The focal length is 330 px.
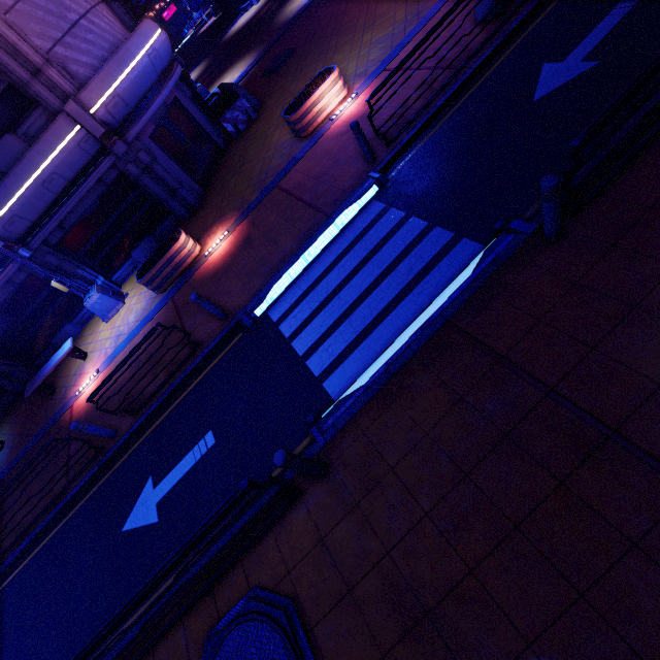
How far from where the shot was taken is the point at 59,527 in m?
8.55

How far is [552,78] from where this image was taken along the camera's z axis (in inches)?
267

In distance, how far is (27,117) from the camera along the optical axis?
10.2 meters

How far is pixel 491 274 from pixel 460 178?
2747 mm

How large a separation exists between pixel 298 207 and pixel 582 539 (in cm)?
887

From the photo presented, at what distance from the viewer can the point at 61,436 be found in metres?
10.4

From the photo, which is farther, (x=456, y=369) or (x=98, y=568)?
(x=98, y=568)

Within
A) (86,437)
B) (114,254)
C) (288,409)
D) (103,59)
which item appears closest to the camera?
(288,409)

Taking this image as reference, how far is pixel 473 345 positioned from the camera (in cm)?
484

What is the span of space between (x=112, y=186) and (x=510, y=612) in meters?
15.6

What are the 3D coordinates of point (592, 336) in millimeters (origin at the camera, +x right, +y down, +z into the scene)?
(3268, 83, 4109)

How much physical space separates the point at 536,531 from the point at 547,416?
50.0 inches

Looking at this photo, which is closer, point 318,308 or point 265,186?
point 318,308

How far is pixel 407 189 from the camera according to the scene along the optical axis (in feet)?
24.7

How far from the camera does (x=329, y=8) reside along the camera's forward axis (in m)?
17.0

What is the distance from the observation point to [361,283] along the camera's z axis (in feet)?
22.7

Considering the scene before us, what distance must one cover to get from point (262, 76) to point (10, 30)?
1122 centimetres

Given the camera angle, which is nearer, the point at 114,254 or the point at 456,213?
the point at 456,213

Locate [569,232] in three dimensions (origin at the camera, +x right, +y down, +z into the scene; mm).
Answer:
(3545, -1441, 4879)

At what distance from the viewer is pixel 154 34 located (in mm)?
11203

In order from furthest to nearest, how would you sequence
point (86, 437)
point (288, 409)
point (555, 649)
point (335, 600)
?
point (86, 437), point (288, 409), point (335, 600), point (555, 649)

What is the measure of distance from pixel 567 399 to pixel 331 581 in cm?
379

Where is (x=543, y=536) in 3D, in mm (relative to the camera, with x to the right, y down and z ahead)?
(2267, 2191, 3496)
